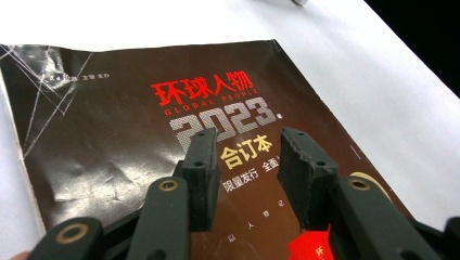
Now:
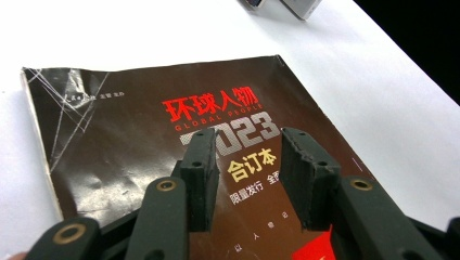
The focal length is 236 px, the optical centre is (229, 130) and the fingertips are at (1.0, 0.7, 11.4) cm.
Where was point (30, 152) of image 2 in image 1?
[3, 136]
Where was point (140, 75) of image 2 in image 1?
[127, 56]
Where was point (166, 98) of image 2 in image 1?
[155, 80]
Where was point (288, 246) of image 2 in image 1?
[284, 235]
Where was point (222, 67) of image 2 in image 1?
[216, 51]
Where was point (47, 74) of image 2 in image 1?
[21, 51]
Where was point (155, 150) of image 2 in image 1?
[143, 134]
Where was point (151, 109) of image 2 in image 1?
[139, 93]
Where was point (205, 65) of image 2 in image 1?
[197, 48]
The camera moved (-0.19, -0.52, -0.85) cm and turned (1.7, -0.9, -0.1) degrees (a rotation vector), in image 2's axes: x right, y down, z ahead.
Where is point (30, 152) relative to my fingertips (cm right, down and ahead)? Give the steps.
Match in image 1: (3, 136)
Lens distortion: small
Corrected for the turn = (3, 136) rotated by (-1.7, 0.9, 0.1) degrees = (10, 142)
Shift in x = 10 - 30 = -20 px
Pixels from centre = 10 - 229 = -219 px
Depth = (focal length · move right - pixels from centre · move ahead) / shift = (236 · (-0.19) - (-219) · (-0.85)) / (-20) = (-44.84 - 186.15) / (-20) = -230.99 / (-20) = 11.5 cm
Right of the camera = (x - centre x) · depth / focal length = (30 - 229) · 11.5 / 236 = -9.7 cm
Down from the camera = (y - centre y) · depth / focal length = (152 - 130) · 11.5 / 236 = 1.1 cm
From the fingertips = (right, down, depth) - fingertips = (-9.7, 1.1, 11.5) - (1.0, 0.7, 11.4) = (-10.7, 0.4, 0.1) cm
Would closing now pinch that exact spot? no
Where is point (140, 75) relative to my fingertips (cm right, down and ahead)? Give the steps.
Match in image 1: (127, 56)
Lens distortion: small
Corrected for the turn = (127, 56) rotated by (-1.7, 0.9, 0.1) degrees = (132, 64)
Shift in y = 64 - 75 = -11 px
Pixels from centre = 64 - 130 = -66 px
Depth = (focal length · move down - pixels from centre · move ahead) / shift = (236 · (-0.52) - (-66) · (-0.85)) / (-11) = (-122.72 - 56.1) / (-11) = -178.82 / (-11) = 16.3 cm
Right of the camera = (x - centre x) · depth / focal length = (140 - 229) · 16.3 / 236 = -6.1 cm
Down from the camera = (y - centre y) · depth / focal length = (75 - 130) · 16.3 / 236 = -3.8 cm
From the fingertips = (right, down, depth) - fingertips = (-6.1, -3.8, 16.3) - (1.0, 0.7, 11.4) = (-7.1, -4.5, 4.9) cm
Would closing now pinch that exact spot? no
